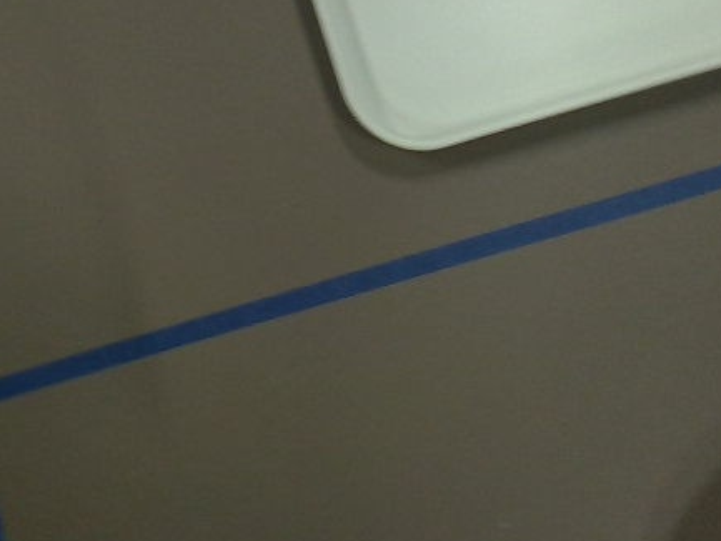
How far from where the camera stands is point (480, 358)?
339mm

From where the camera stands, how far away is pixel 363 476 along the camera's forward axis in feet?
1.088

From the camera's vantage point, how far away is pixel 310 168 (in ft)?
1.140

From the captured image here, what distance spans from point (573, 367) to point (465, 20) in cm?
16.0

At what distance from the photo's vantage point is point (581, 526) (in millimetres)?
330

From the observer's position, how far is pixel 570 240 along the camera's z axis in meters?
0.346

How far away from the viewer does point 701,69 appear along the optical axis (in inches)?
13.65

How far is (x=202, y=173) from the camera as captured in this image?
347 mm

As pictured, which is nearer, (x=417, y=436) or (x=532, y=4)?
(x=417, y=436)

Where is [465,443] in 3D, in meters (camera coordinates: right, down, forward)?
(0.045, 0.074, 0.334)

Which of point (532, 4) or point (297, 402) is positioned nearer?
point (297, 402)

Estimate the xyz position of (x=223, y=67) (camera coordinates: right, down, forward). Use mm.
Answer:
(-62, -92, 353)

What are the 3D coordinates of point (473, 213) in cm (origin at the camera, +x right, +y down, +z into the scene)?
(4.9, -2.5, 34.7)

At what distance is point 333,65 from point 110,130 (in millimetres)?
106

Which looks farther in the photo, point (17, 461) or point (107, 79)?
point (107, 79)

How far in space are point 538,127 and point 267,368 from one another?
16.0 cm

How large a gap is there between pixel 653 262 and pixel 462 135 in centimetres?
9.8

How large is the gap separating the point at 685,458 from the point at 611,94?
0.517ft

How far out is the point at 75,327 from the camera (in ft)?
1.109

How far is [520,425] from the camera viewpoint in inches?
13.22

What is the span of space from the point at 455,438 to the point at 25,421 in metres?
0.190
